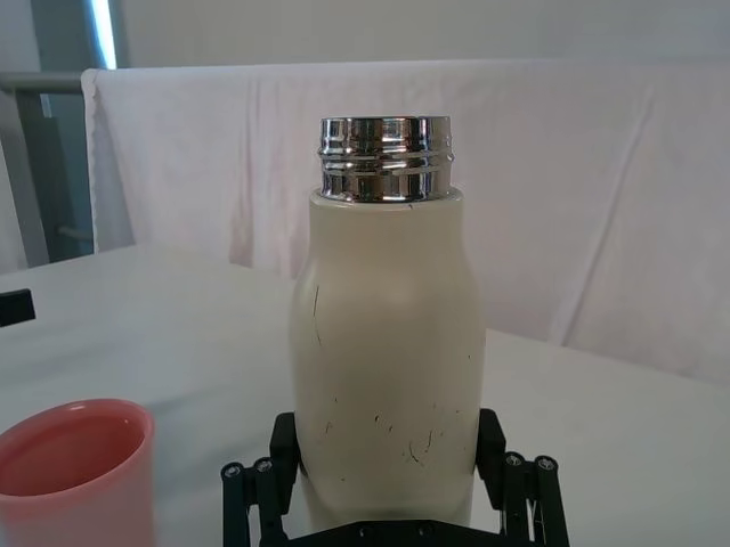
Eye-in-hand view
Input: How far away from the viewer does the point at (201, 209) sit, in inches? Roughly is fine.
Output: ~32 in
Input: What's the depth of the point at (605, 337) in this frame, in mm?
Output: ~510 mm
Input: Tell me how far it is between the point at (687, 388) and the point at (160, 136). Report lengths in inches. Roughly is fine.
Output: ~34 in
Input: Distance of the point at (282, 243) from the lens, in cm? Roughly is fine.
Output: ~73 cm
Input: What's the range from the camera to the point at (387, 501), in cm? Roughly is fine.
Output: ~14 cm
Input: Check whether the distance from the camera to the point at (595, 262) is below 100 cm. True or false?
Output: true
